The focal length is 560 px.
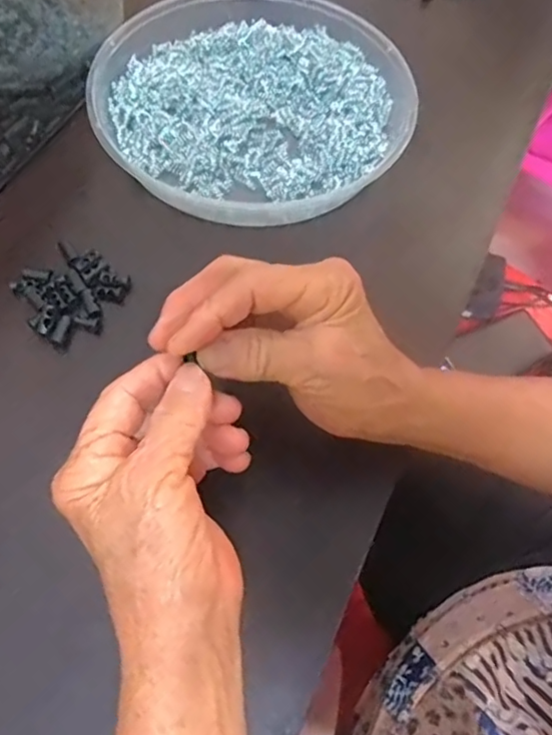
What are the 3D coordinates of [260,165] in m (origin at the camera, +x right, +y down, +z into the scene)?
(-0.011, -0.150, 0.412)

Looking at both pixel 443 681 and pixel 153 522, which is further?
pixel 443 681

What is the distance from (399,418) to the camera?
0.869 feet

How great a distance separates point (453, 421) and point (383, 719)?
0.20m

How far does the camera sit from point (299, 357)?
9.66 inches

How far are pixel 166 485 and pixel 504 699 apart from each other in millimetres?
221

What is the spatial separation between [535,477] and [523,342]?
1.386ft

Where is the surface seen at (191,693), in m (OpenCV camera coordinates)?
(-0.030, 0.117, 0.206)

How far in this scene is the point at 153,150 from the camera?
0.41 meters

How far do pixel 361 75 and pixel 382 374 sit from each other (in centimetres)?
30.0

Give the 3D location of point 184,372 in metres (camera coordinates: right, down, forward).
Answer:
(-0.041, 0.002, 0.250)

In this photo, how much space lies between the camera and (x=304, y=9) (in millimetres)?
461

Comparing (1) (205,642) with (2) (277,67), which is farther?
(2) (277,67)

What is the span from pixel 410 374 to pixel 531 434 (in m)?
0.08

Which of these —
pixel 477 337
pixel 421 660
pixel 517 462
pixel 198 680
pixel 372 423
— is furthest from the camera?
pixel 477 337

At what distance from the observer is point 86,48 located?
430 mm

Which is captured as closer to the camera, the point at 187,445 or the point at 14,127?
the point at 187,445

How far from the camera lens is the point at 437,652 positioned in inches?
13.99

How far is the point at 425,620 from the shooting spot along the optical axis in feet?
1.34

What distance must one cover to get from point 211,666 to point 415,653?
199mm

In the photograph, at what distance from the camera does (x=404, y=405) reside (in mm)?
261

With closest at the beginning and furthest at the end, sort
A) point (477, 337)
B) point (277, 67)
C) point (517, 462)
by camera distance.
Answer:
point (517, 462) → point (277, 67) → point (477, 337)

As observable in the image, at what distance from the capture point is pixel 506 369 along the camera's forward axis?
0.71 metres
